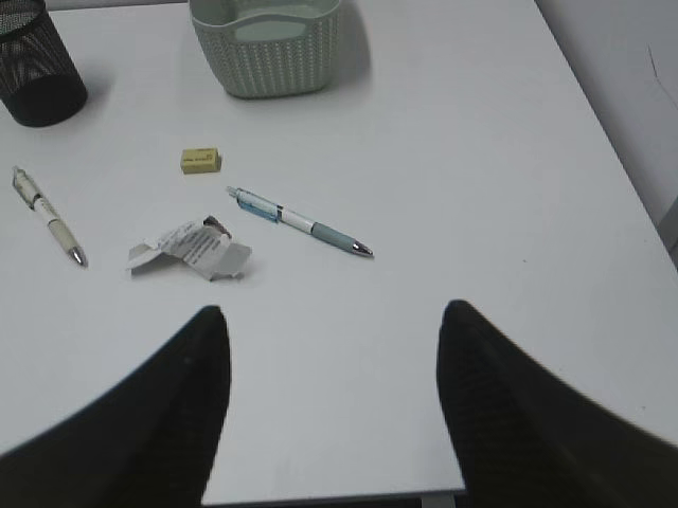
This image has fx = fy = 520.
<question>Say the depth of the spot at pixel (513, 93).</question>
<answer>~53.7 centimetres</answer>
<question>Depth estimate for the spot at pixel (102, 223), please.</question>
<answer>~45.4 centimetres</answer>
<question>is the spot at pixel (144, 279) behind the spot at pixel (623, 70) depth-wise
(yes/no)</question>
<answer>No</answer>
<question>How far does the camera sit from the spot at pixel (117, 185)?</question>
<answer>~48.0 centimetres</answer>
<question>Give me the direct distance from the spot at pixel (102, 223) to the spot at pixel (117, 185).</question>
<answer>~4.4 centimetres</answer>
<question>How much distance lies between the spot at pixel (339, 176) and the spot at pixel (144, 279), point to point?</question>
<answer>~18.9 centimetres</answer>
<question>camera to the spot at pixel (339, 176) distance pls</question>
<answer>~47.7 centimetres</answer>
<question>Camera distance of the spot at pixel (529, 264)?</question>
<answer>~41.2 centimetres</answer>
